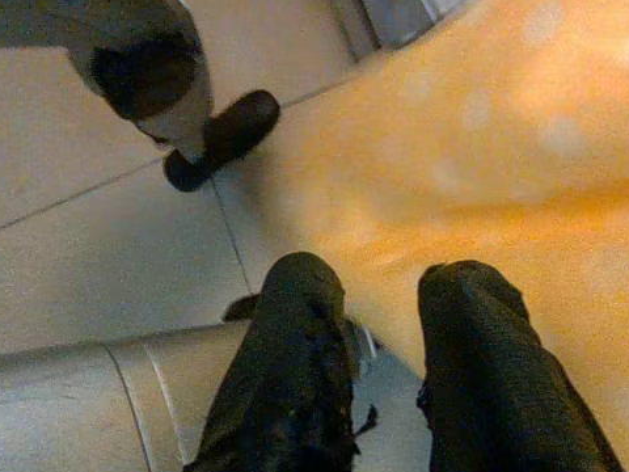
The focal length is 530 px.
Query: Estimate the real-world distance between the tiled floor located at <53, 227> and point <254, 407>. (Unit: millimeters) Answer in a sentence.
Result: The 3D distance between the tiled floor located at <53, 227> and point <254, 407> comes to 792 millimeters.
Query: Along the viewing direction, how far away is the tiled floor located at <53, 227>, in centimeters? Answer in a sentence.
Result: Looking through the camera, the tiled floor located at <53, 227> is about 76.8 centimeters away.
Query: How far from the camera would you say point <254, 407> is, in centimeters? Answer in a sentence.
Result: The range from the camera to point <254, 407> is 6.5 centimeters.
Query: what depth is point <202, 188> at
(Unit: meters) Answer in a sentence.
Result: Point <202, 188> is at a depth of 0.728 meters.
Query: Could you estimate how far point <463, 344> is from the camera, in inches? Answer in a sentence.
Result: The camera is separated from point <463, 344> by 2.9 inches.
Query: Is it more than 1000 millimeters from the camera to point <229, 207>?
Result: no
